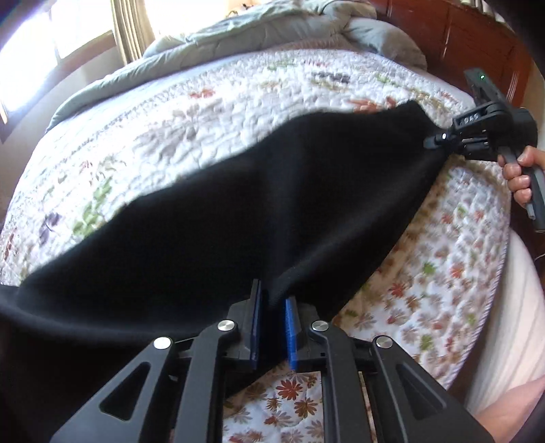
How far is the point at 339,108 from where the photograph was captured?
0.822ft

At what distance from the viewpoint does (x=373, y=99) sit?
0.272 meters

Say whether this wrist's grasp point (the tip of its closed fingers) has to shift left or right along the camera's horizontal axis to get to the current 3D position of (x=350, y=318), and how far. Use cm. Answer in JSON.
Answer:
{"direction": "right", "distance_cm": 5.2}

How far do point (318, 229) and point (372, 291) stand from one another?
59 mm

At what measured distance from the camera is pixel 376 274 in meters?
0.138

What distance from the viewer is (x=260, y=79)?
358mm

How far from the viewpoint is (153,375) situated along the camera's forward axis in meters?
0.047

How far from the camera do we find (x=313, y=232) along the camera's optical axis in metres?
0.141

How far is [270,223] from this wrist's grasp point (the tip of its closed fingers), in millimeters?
44

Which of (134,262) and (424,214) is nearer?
(134,262)

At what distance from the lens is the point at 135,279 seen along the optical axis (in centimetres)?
12.5

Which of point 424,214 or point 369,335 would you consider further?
point 424,214

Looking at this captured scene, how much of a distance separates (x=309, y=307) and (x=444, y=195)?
206 mm

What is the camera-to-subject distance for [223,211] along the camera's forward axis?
146mm

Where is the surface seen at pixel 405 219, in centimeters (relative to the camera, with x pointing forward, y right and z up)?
(14.7, 11.1, 1.0)

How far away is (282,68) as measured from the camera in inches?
15.77

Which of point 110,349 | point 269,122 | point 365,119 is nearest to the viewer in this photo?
point 110,349

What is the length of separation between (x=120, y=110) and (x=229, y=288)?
0.705 m

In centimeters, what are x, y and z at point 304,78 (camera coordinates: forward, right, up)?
(34.2, 6.5, 31.6)

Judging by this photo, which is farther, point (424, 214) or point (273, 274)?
point (424, 214)

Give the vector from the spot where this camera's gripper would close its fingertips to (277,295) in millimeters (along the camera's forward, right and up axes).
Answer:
(-21, 3, 1)

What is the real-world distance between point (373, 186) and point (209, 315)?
159 mm

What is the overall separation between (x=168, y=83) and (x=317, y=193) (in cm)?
70.0

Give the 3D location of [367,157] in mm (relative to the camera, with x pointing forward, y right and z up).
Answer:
(169, 87, 69)

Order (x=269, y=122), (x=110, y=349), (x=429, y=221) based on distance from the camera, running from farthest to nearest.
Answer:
(x=269, y=122) → (x=429, y=221) → (x=110, y=349)

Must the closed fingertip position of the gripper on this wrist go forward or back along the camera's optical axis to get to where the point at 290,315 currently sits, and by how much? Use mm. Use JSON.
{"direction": "back", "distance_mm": 45}

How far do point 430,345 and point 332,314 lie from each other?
0.274 ft
